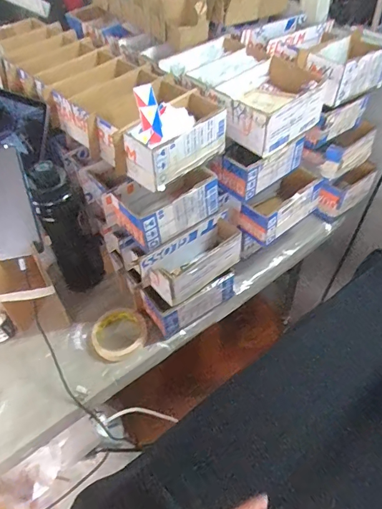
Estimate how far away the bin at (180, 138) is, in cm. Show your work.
Edges: (126, 173), (225, 109)
True size ≈ 18.5 cm
Size in the image = √((225 - 126)² + (173 - 109)²) = 118 px
Focal length ≈ 400 px
Depth = focal length × true size / size in the image = 400 × 18.5 / 118 = 62.7 cm
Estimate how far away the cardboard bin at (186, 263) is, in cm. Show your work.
Edges: (154, 291), (241, 233)
True size ≈ 17.5 cm
Size in the image = √((241 - 154)² + (291 - 233)²) = 105 px
Depth = focal length × true size / size in the image = 400 × 17.5 / 105 = 66.7 cm
